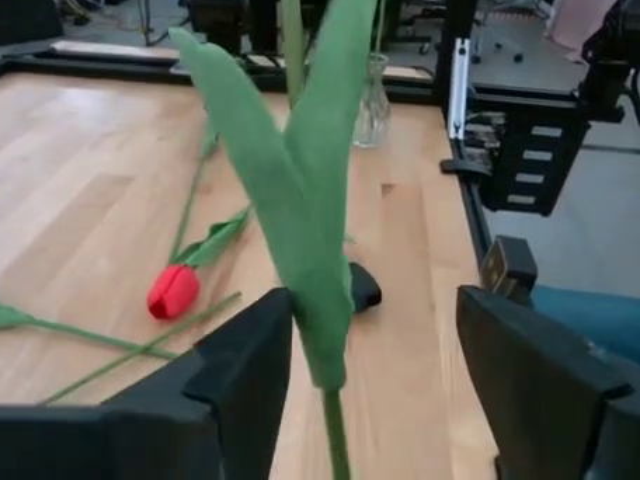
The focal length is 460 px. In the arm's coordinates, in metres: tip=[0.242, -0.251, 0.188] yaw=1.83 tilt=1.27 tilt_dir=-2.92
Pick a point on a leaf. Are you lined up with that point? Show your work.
Leaf: at (324, 343)
Where the gripper would land, going straight down: below the image
Error right in the image ≈ -0.010 m
Error up in the image ≈ 0.000 m
Image right, in the arm's axes = (cos(yaw), sin(yaw)) = (cos(1.83), sin(1.83)) = (-0.256, 0.967)
Image up, in the arm's axes = (-sin(yaw), cos(yaw)) = (-0.967, -0.256)
Move = error right × image right + error up × image up = -0.010 × (-0.256, 0.967) + 0.000 × (-0.967, -0.256) = (0.003, -0.010) m
New position = tip + move = (0.242, -0.251) + (0.003, -0.010) = (0.245, -0.261) m
Distance to move = √(0.003² + (-0.010)²) = 0.010 m
Lined up (within 0.02 m)? 0.010 < 0.02, so yes
